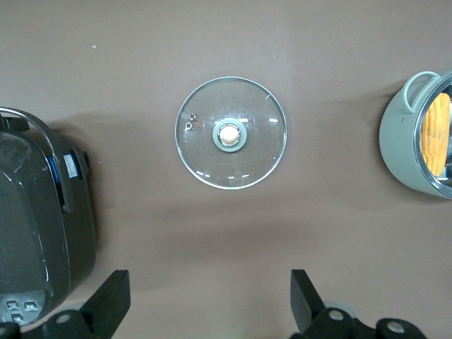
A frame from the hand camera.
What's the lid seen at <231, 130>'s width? 23.8 centimeters
